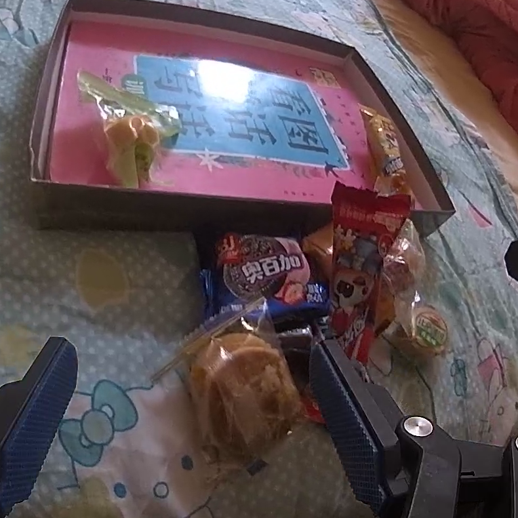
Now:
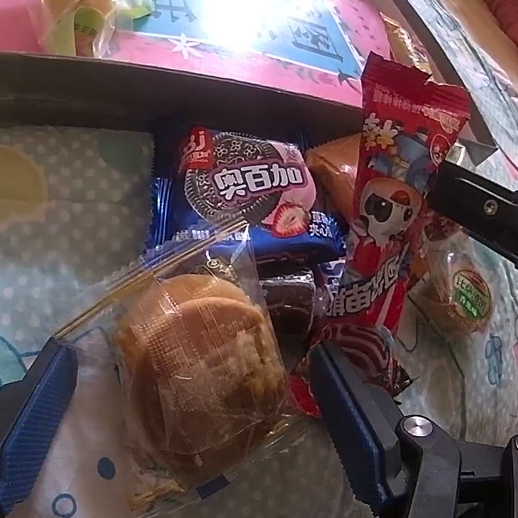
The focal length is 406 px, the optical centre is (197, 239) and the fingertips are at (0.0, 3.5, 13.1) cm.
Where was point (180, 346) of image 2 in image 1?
[233, 376]
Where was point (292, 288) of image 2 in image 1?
[297, 337]
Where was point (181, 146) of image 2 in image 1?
[217, 246]
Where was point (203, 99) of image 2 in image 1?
[229, 208]
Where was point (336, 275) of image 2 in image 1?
[326, 326]
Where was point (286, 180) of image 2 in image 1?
[289, 265]
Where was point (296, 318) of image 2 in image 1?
[301, 357]
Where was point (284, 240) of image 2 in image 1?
[290, 306]
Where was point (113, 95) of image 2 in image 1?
[166, 211]
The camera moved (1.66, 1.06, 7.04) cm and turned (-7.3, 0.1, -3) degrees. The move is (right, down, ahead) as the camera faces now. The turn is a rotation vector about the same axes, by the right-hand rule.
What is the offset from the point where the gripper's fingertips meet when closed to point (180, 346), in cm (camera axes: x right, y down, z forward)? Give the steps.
In image 1: (233, 376)
Lens distortion: small
Corrected for the turn = (233, 376) rotated by (7.3, -0.1, 3) degrees = (225, 322)
Disparity in x = 225 − 180 = 45 px
Pixels from centre = 225 − 197 = 28 px
Depth = (focal length × move right − pixels from centre × move ahead) ÷ disparity = (406 × 1.66 − 28 × 7.04) ÷ 45 = (673.96 − 197.12) ÷ 45 = 476.84 ÷ 45 = 10.6 cm
Right of the camera = (x − centre x) × depth ÷ focal length = (180 − 197) × 10.6 ÷ 406 = -0.4 cm
Down from the camera = (y − centre y) × depth ÷ focal length = (346 − 239) × 10.6 ÷ 406 = 2.8 cm
From the fingertips = (right, down, depth) − fingertips = (-0.4, 2.8, 10.6) − (0.0, 3.5, 13.1) = (-0.4, -0.7, -2.5) cm
Would closing now pinch that exact spot? maybe
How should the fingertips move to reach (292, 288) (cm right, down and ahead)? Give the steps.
In image 1: (297, 337)
Lens distortion: small
Corrected for the turn = (297, 337) rotated by (7.3, -0.1, 3) degrees = (290, 289)
Disparity in x = 290 − 292 = -2 px, too small to triangulate
Depth ≈ 13.0 cm
Right of the camera = (x − centre x) × depth ÷ focal length = (292 − 197) × 13.0 ÷ 406 = 3.0 cm
Down from the camera = (y − centre y) × depth ÷ focal length = (288 − 239) × 13.0 ÷ 406 = 1.6 cm
From the fingertips = (right, down, depth) − fingertips = (3.0, 1.6, 13.0) − (0.0, 3.5, 13.1) = (3.0, -1.9, -0.1) cm
Would closing now pinch that exact spot? no
